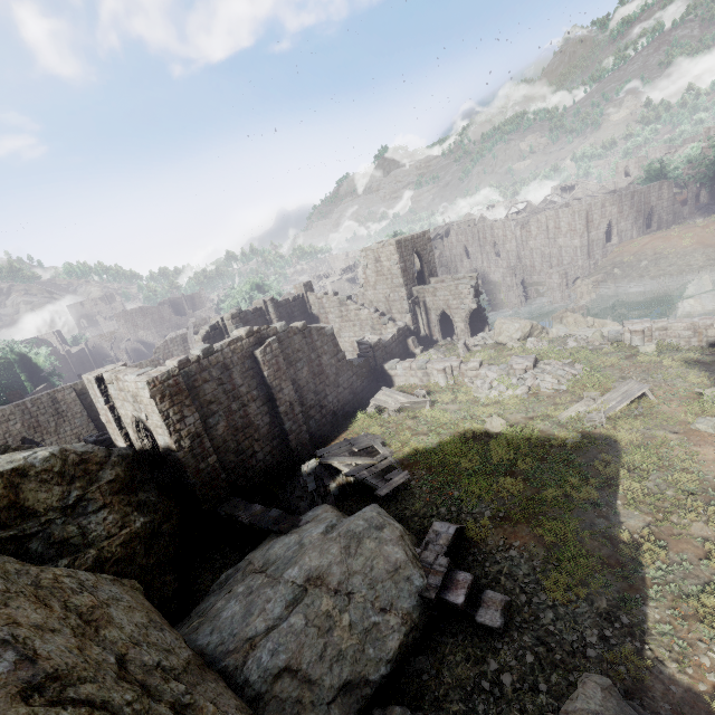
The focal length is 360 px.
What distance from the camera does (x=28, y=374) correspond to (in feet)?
158

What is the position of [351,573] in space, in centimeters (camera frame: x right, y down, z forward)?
(-16, 569, 941)

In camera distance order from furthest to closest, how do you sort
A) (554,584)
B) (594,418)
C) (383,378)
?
(383,378)
(594,418)
(554,584)

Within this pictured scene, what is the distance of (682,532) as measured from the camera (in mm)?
9344

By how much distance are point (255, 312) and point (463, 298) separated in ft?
56.8

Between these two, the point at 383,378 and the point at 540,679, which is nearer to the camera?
the point at 540,679

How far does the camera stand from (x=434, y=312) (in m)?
32.8

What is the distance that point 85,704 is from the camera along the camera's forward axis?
15.9 ft

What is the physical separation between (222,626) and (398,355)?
2157 centimetres

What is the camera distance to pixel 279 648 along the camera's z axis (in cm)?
829

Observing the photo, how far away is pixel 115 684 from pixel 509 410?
16673mm

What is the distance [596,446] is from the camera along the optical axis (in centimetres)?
1337

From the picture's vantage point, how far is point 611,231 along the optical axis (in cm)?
4712

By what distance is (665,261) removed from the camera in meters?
39.7

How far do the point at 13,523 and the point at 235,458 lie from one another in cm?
765

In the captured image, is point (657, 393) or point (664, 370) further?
point (664, 370)

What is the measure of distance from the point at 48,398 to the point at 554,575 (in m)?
36.3

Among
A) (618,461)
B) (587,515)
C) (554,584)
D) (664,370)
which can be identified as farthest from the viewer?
(664,370)

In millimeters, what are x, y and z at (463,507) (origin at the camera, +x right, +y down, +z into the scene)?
(3696, 5260, 12516)

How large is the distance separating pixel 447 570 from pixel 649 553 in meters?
4.98

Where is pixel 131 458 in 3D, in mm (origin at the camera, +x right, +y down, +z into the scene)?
(-8182, 3657, 12930)

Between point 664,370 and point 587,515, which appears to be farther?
point 664,370

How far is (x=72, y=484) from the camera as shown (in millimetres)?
10664
